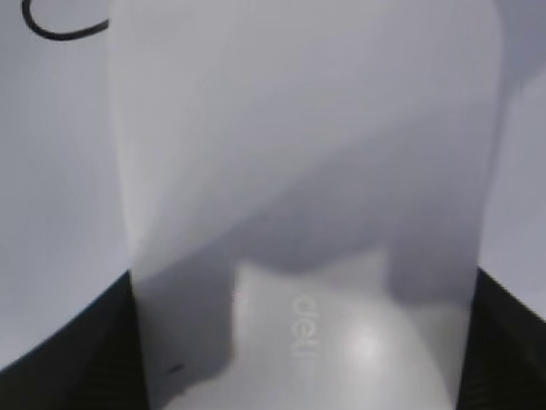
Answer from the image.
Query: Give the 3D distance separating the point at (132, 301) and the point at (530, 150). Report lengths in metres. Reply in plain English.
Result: Straight-line distance, the point at (132, 301) to the point at (530, 150): 0.135 m.
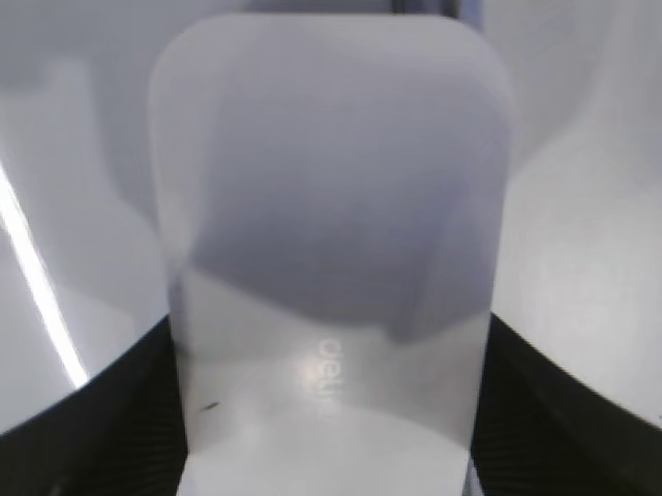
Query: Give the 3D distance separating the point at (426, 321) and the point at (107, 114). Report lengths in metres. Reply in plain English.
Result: Straight-line distance, the point at (426, 321) to the point at (107, 114): 0.085 m.
